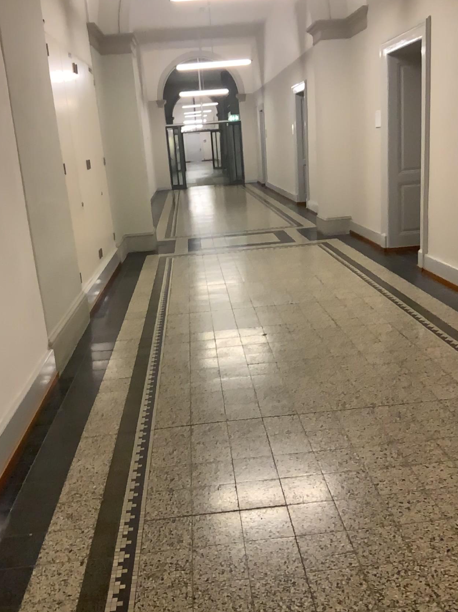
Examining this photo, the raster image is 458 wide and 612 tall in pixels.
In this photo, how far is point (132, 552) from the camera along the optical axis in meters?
2.27

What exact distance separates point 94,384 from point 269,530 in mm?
1861

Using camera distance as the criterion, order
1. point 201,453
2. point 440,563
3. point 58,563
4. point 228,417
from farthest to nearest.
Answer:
point 228,417
point 201,453
point 58,563
point 440,563

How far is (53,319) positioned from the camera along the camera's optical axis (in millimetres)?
4251

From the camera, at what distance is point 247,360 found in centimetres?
405

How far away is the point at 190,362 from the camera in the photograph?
408 cm

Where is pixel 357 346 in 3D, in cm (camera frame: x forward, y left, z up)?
(417, -91, -29)

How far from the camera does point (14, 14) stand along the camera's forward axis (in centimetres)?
379

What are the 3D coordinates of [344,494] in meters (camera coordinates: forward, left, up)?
(2.52, -0.49, -0.80)

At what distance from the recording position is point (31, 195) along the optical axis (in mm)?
3848

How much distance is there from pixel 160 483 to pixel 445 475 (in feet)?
4.15

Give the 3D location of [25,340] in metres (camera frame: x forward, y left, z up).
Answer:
(3.43, 1.19, -0.20)

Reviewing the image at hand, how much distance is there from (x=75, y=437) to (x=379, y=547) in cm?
171

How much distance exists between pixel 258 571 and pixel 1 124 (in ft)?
8.43

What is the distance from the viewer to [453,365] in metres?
3.70

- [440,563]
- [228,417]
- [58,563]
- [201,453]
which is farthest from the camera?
[228,417]

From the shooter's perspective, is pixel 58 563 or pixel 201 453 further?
pixel 201 453

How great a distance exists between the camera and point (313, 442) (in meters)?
2.95

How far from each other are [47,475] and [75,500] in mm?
277

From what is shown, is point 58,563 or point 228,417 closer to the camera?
point 58,563

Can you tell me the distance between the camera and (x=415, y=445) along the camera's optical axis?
2842 mm

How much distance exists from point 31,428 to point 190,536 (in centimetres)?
133
